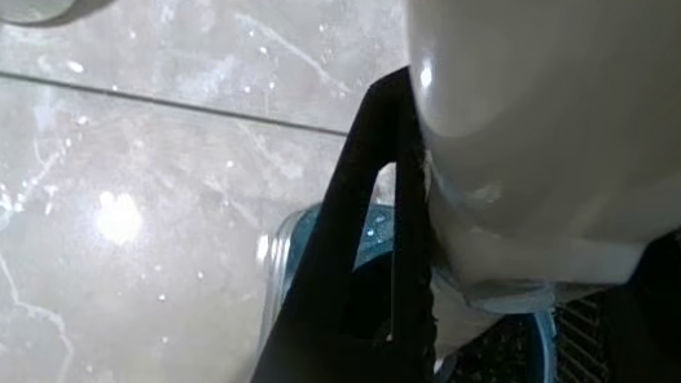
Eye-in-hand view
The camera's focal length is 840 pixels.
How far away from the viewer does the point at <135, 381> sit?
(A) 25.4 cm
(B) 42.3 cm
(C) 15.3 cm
B

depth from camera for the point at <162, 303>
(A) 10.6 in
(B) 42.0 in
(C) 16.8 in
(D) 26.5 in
C

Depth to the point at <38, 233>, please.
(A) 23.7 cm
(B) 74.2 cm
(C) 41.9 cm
C

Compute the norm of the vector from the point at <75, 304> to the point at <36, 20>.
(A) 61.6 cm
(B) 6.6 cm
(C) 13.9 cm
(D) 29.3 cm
C

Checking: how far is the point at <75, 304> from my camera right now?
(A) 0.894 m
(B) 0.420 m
B

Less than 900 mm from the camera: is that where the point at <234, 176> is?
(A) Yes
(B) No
A

